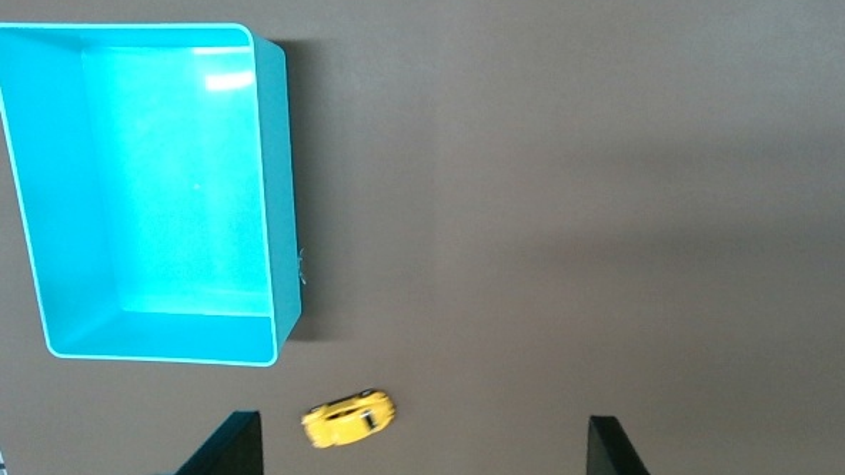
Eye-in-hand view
What's the image-vertical offset of the bin at <279, 203> from the gripper's line in the wrist camera? Up 6.3 cm
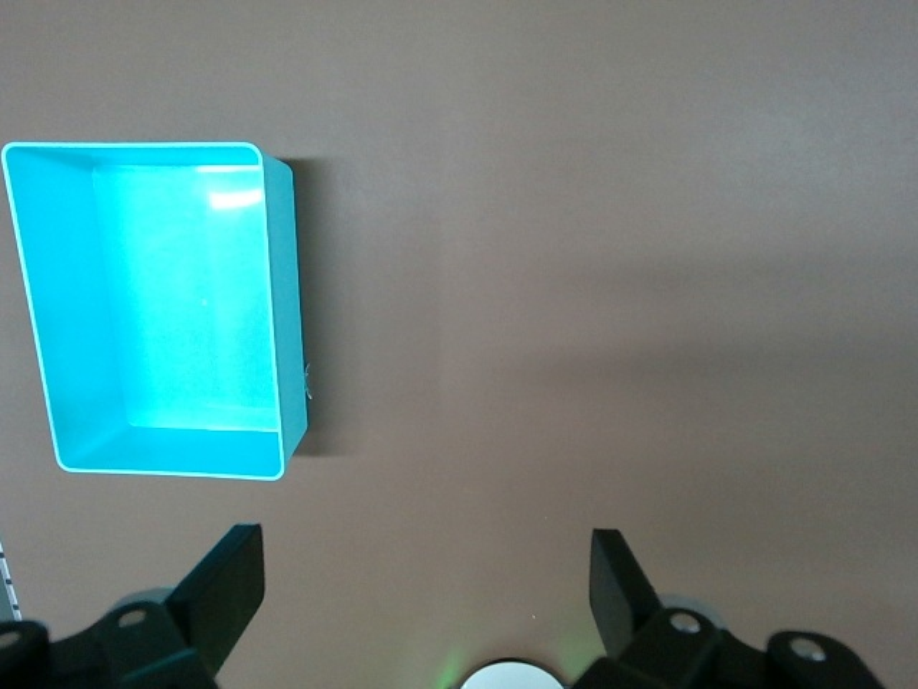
What's the image-vertical offset of the bin at <286, 315> from the gripper's line in the wrist camera? Up 6.3 cm
